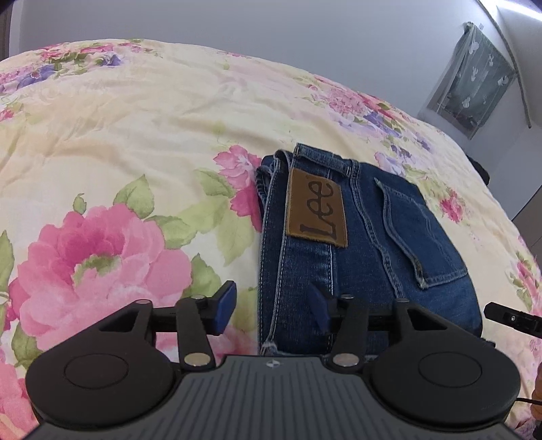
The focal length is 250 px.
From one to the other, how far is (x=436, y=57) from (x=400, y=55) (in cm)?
38.1

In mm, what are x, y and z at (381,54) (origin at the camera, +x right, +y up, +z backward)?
(807, 1258, -1418)

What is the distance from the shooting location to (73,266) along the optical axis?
136 millimetres

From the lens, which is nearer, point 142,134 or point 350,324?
point 350,324

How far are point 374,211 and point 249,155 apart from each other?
5.96 inches

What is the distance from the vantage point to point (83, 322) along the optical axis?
0.118 meters

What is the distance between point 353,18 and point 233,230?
1833 millimetres

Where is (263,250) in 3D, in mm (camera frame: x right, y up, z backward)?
(-6, -18, -184)

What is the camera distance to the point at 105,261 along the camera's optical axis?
0.151m

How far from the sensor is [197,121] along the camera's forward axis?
0.288 meters

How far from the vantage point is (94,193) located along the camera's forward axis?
0.180m

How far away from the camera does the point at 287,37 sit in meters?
1.331

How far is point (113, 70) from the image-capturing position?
0.334 meters

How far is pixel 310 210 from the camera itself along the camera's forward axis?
0.204 meters

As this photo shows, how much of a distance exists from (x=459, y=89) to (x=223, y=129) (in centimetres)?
244.4

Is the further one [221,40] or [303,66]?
[303,66]

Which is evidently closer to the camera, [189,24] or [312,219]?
[312,219]
